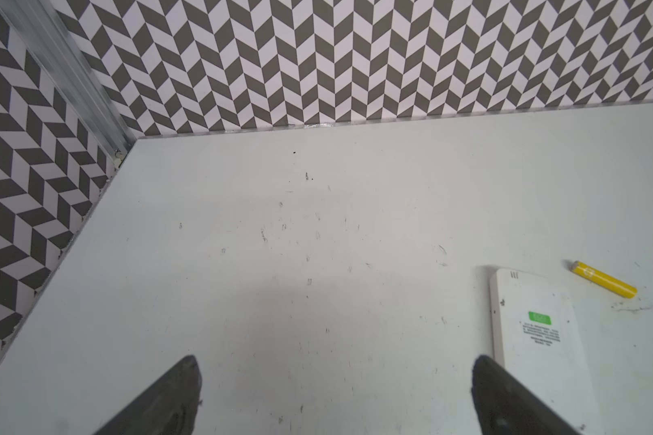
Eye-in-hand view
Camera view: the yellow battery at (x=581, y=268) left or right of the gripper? right
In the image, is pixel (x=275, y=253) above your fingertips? yes
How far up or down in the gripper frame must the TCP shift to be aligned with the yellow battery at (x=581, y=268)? down: 62 mm
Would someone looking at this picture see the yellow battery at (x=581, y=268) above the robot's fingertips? yes
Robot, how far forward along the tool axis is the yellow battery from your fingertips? about 136 mm
